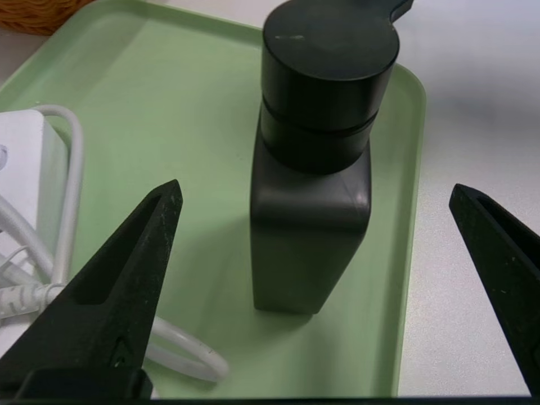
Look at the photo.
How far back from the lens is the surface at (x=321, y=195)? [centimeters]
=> The surface at (x=321, y=195) sits 9.9 centimeters from the camera.
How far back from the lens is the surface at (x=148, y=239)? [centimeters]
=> The surface at (x=148, y=239) sits 9.4 centimeters from the camera.
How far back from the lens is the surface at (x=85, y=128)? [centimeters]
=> The surface at (x=85, y=128) sits 23.9 centimeters from the camera.
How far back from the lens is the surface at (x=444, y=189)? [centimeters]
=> The surface at (x=444, y=189) sits 22.7 centimeters from the camera.
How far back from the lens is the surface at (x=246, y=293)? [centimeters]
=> The surface at (x=246, y=293) sits 18.8 centimeters from the camera.
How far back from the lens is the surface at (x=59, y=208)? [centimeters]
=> The surface at (x=59, y=208) sits 18.8 centimeters from the camera.
